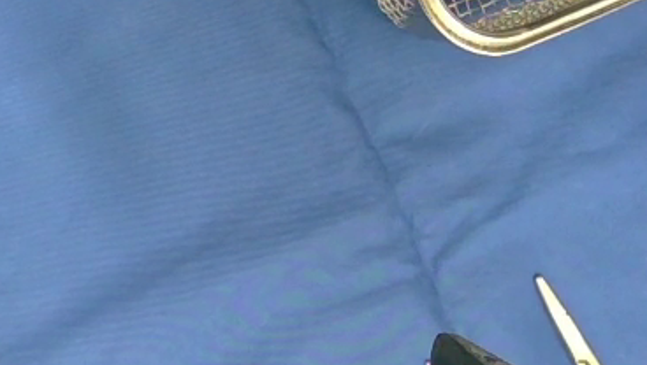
Q1. What depth would a depth sensor at the camera report for the spot at [71, 144], in cm?
A1. 28.5 centimetres.

Q2. Camera distance of the spot at [310, 193], in cm?
A2. 30.5 centimetres.

Q3. Judge whether the spot at [217, 76] lies more than 70 centimetres away from the camera.
A3. No.

